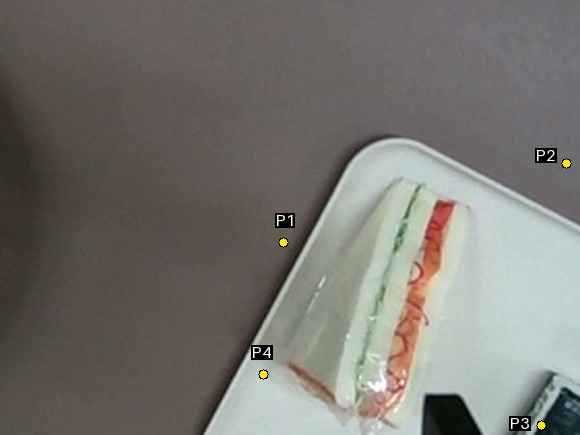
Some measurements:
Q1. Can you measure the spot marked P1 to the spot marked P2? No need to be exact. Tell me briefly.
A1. Just about 18 cm.

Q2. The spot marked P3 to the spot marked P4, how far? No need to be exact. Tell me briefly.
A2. Around 17 cm, point to point.

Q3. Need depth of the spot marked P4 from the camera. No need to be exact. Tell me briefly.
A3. Estimated at 51 cm.

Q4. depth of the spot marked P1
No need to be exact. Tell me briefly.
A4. Approximately 50 cm.

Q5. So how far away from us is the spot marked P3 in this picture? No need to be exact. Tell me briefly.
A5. 50 cm.

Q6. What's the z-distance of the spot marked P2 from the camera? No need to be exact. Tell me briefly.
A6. About 48 cm.

